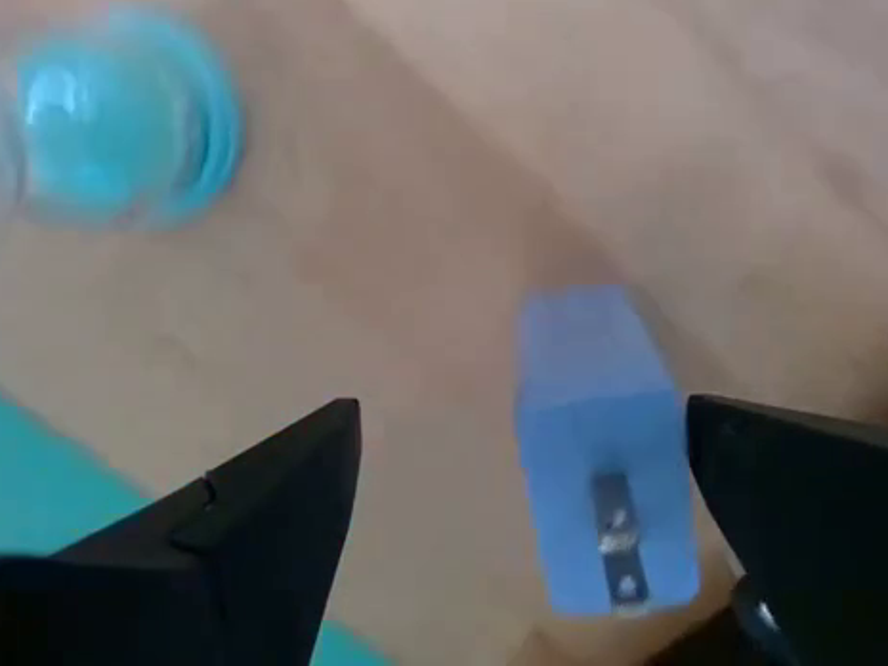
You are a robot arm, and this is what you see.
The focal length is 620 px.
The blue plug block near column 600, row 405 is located 0.7 inches from the end effector's fingertips.
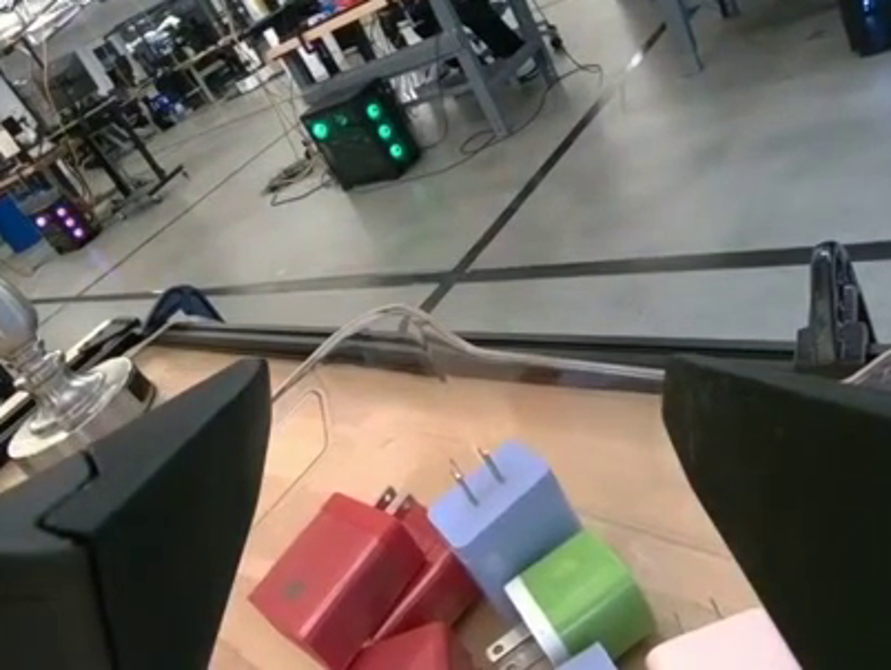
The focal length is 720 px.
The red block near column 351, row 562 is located 7.5 inches from the end effector's fingertips.
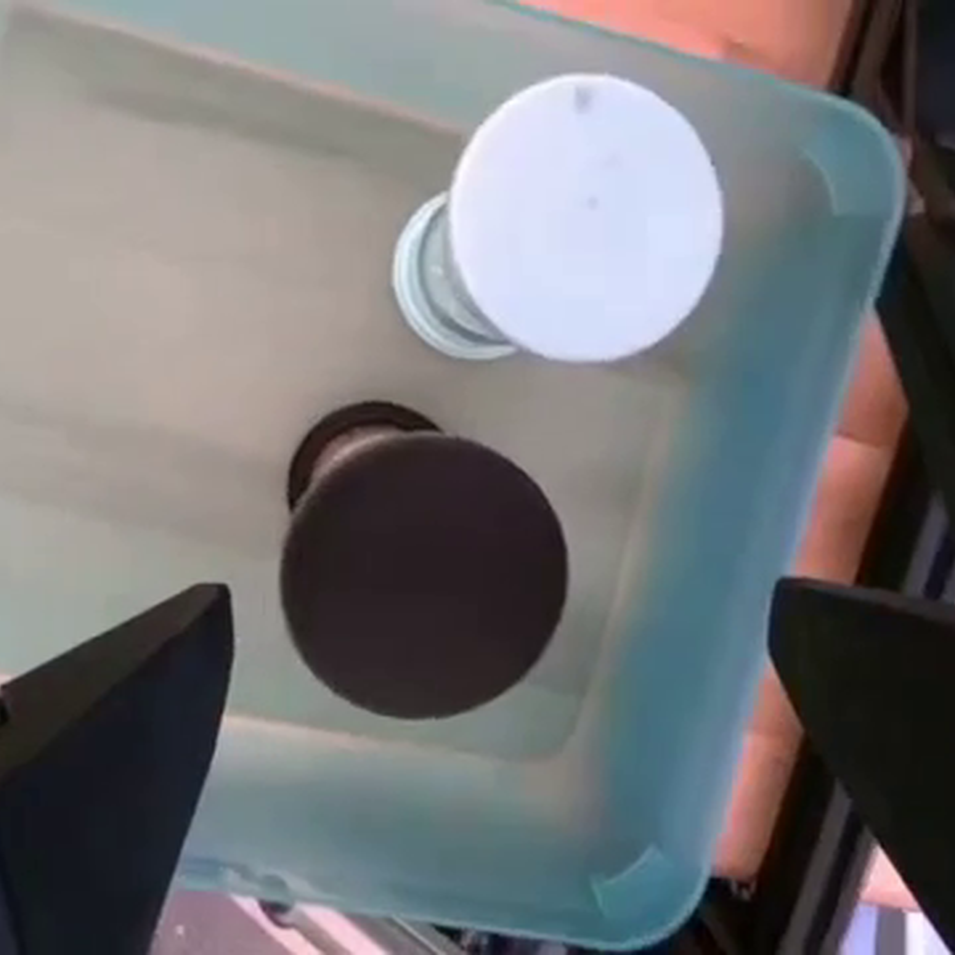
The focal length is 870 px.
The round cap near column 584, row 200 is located 2.6 inches from the end effector's fingertips.
